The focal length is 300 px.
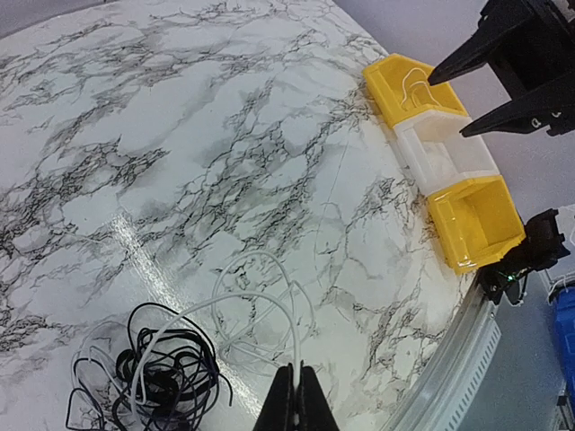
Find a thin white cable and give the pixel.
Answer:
[251, 295]

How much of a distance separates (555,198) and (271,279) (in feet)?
2.204

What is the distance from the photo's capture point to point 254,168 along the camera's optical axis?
0.331 m

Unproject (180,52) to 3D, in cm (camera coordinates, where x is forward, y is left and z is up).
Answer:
(35.0, 15.4, 23.0)

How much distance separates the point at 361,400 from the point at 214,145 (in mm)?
320

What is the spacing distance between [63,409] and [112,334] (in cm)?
8.6

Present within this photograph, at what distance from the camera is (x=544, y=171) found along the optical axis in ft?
1.673

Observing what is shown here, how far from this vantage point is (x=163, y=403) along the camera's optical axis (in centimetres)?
19.4

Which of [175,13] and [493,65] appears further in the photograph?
[175,13]

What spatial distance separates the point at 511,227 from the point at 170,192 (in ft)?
1.711

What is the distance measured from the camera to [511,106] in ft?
0.404

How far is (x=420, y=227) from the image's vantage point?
0.412 metres

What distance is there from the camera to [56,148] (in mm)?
241

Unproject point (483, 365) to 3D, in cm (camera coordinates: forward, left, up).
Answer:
(37.8, -30.2, -22.8)

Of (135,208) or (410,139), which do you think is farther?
(410,139)

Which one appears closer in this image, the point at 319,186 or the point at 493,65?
the point at 493,65

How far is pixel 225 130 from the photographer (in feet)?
1.095

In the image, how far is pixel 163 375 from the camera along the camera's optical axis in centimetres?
20.9
